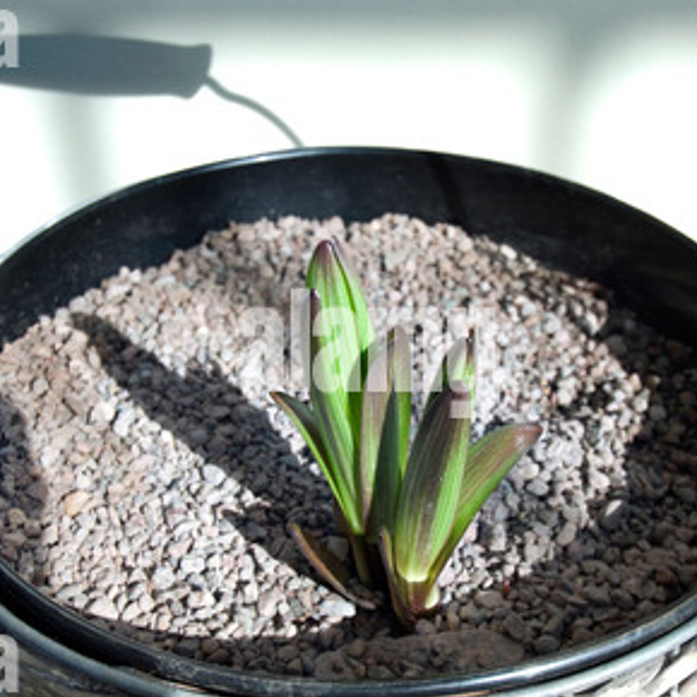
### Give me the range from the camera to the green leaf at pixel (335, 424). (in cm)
41 centimetres.

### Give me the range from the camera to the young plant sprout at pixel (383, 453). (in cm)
40 centimetres.

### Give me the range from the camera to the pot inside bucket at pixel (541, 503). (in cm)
46 centimetres.

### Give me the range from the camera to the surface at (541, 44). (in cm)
53 centimetres.

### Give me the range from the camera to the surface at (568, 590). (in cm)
43 centimetres.

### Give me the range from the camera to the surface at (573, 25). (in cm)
52 centimetres.

